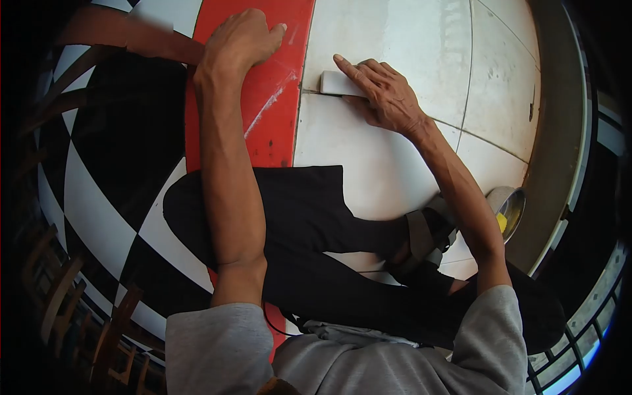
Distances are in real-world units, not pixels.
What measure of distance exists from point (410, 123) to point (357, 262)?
33.6 centimetres

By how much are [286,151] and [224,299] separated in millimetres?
242

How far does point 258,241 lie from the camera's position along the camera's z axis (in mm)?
248

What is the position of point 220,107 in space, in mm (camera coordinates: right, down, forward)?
(-89, -84, 148)

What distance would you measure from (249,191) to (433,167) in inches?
10.49

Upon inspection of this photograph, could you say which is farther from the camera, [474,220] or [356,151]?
[356,151]

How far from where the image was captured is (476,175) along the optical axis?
403mm

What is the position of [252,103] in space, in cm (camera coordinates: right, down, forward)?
(-10.8, -15.8, 28.0)

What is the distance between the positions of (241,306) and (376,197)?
0.31 m

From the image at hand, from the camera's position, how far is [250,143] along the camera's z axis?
30.8 cm

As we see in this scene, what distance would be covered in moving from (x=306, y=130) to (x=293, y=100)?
0.187ft

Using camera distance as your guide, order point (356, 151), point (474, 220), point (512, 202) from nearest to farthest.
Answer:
point (474, 220) → point (356, 151) → point (512, 202)

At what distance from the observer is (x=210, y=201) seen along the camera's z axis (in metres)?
0.20

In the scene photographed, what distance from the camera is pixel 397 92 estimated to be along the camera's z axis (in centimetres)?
23.8

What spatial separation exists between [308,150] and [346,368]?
0.33 metres

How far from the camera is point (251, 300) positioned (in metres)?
0.20

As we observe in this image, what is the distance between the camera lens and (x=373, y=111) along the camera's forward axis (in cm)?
28.0

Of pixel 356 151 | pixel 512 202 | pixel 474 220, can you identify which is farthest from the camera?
pixel 512 202

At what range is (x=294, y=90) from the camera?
0.28 m

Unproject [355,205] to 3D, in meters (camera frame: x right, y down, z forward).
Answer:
(0.064, 0.004, 0.383)

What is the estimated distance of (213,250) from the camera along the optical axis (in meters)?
0.22

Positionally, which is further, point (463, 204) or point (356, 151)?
point (356, 151)
